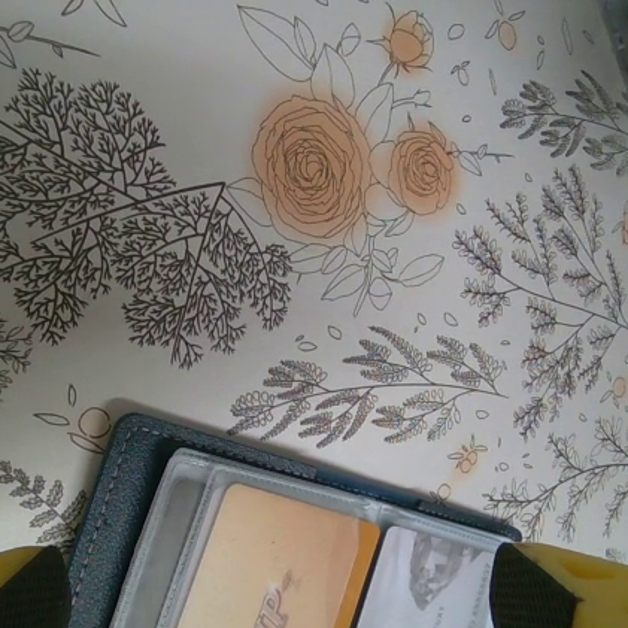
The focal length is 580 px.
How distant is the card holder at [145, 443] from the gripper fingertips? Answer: ~5.5cm
